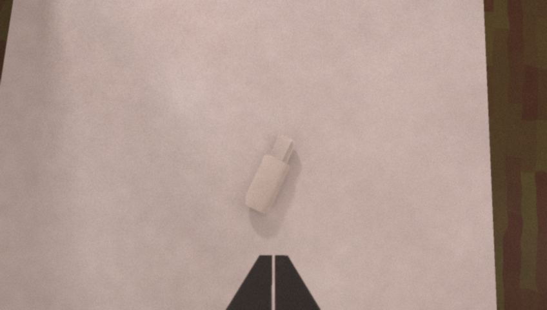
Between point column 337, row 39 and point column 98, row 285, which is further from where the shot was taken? point column 337, row 39
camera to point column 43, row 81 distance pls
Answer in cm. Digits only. 18.8
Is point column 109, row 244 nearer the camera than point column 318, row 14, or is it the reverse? point column 109, row 244
